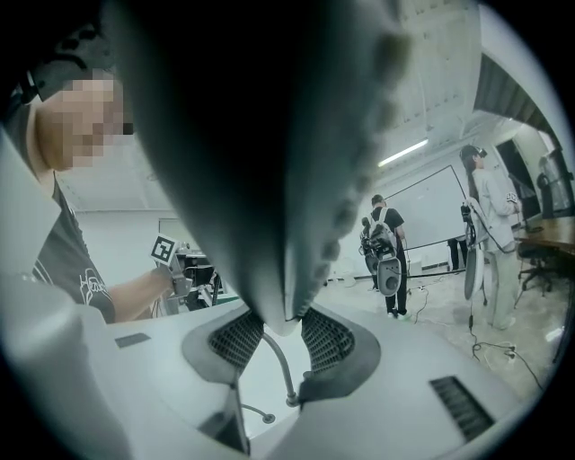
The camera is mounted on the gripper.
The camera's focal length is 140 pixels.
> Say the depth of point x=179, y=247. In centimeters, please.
29.7 centimeters
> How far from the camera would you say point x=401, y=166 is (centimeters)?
269.8 centimeters
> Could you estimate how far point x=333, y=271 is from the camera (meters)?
4.211 meters
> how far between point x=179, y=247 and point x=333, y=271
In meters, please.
4.510 meters
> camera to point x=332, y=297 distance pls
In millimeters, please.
2848 millimeters
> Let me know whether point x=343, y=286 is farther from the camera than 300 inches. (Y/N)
N
